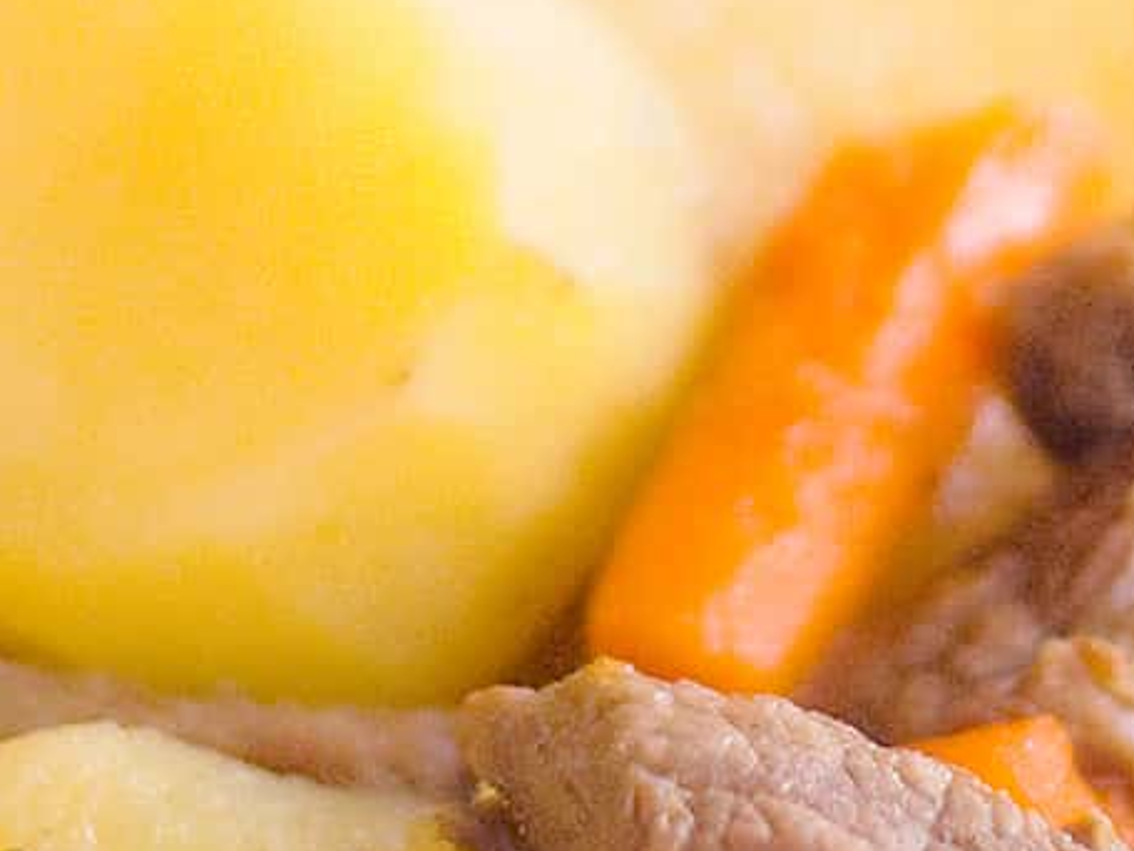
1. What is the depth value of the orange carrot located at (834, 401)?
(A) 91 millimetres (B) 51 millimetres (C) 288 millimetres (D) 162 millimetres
C
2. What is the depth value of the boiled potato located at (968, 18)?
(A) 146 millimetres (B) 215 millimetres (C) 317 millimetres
C
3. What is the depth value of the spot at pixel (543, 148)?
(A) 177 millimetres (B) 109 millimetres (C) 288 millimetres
C
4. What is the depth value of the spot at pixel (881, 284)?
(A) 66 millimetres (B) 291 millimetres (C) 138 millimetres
B
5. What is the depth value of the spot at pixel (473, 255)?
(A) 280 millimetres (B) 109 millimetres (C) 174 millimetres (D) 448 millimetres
A
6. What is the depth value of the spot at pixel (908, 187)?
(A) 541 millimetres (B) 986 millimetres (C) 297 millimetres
C
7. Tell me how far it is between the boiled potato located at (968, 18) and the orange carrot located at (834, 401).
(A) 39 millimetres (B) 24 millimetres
A
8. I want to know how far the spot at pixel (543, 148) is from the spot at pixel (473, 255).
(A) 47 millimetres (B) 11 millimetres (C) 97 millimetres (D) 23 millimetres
B
